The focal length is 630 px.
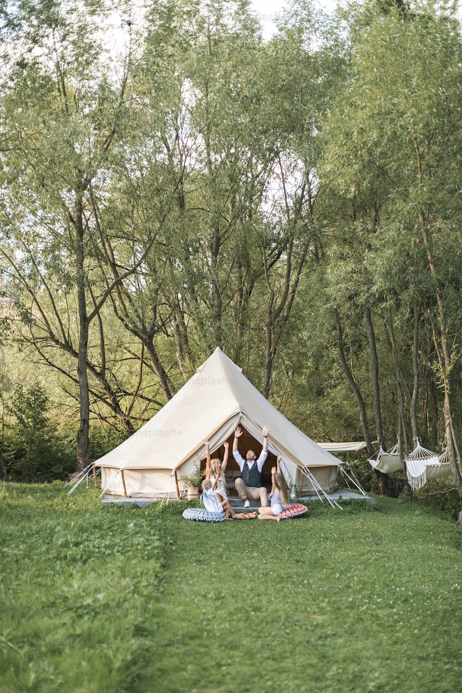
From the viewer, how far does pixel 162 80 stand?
13.0 m

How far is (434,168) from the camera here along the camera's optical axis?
9.73 meters

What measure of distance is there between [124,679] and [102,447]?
1457cm

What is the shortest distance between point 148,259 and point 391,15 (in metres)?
6.98

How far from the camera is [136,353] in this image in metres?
18.5

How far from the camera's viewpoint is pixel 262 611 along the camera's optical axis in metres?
4.18

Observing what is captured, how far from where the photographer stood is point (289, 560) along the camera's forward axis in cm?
575

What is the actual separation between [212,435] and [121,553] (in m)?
4.10

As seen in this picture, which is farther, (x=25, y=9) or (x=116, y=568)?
(x=25, y=9)

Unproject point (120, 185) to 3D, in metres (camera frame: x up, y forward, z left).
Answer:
(3.63, 14.09, 2.48)

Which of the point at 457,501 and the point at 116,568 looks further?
the point at 457,501

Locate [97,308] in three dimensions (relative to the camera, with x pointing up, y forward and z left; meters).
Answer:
(0.82, 13.59, 2.89)

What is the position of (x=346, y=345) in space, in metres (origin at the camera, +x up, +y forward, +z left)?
(0.02, 16.72, -3.07)

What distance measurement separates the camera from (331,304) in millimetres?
11797

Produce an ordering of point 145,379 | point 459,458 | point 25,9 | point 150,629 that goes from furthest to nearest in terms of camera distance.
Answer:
1. point 145,379
2. point 25,9
3. point 459,458
4. point 150,629

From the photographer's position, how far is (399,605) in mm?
4516

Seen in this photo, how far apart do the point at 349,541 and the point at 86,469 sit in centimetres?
565

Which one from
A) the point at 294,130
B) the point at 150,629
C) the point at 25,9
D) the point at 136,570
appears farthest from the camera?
the point at 294,130

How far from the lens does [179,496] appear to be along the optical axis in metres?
9.31

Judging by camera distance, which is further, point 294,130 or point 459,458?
point 294,130

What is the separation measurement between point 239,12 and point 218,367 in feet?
28.8

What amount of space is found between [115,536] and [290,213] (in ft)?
33.8

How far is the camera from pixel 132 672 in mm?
3080
